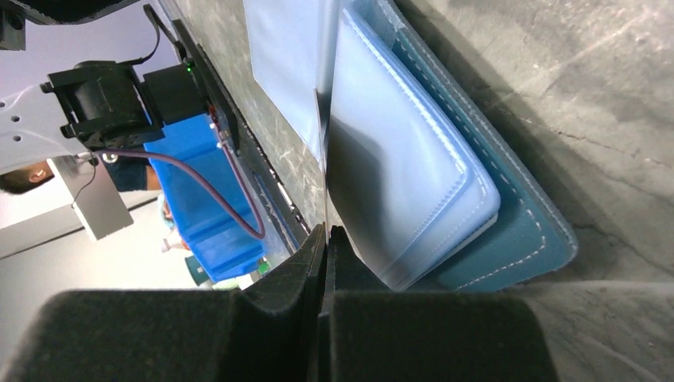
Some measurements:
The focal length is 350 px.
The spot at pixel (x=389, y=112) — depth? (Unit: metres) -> About 0.088 metres.
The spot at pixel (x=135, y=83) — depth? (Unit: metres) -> About 0.384 metres.
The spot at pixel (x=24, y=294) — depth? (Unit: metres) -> About 2.625 metres.
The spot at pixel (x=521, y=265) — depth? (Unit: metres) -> About 0.074 metres.
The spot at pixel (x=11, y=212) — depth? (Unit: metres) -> About 2.461 metres.
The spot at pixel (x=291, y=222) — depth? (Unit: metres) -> About 0.322 metres.
